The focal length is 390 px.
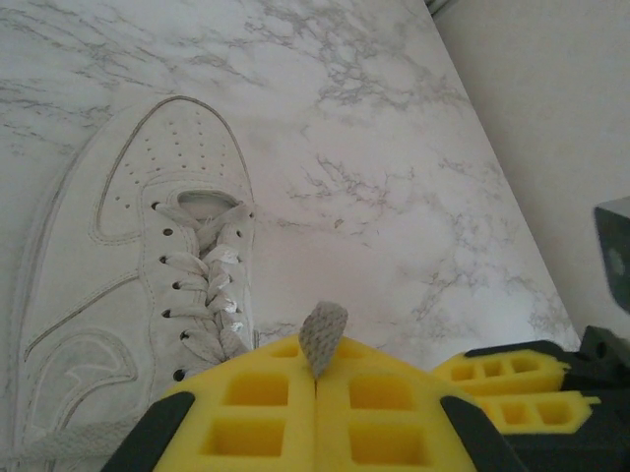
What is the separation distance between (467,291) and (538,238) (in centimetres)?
30.8

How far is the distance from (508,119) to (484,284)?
1.148ft

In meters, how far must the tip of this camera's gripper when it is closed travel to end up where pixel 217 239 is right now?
0.09

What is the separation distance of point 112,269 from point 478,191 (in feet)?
1.63

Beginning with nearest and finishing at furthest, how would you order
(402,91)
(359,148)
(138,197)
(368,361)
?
(368,361) → (138,197) → (359,148) → (402,91)

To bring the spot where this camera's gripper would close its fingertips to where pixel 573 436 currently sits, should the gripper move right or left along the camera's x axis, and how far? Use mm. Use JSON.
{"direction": "right", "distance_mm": 77}

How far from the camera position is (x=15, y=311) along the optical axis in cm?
16.9

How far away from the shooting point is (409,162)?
436mm

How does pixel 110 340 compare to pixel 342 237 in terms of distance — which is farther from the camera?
pixel 342 237

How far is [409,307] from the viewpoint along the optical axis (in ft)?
1.13

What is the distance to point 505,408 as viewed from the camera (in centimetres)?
13.4

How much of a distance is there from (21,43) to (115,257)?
0.15 m

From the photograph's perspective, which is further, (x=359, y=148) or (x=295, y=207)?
(x=359, y=148)

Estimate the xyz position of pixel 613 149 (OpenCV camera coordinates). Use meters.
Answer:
(0.438, -0.123, 0.556)

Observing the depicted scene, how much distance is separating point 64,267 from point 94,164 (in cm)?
5.2

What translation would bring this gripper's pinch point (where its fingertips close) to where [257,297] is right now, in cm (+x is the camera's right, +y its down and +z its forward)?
(-3.8, 1.1, 15.6)

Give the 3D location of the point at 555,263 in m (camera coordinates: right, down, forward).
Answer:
(0.394, 0.047, 0.622)

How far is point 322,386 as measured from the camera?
68 mm

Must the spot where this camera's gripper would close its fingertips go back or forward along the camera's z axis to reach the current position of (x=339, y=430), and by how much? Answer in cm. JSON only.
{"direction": "back", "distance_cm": 3.9}

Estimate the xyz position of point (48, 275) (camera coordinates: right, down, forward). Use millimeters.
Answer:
(-105, 16, 151)

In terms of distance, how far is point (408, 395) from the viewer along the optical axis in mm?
67

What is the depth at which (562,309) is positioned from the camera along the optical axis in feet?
1.89

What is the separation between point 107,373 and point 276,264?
15.3 centimetres

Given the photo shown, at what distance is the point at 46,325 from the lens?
0.14 metres

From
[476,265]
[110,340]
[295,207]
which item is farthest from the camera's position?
[476,265]

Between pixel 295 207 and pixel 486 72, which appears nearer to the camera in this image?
pixel 295 207

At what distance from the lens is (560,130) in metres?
0.60
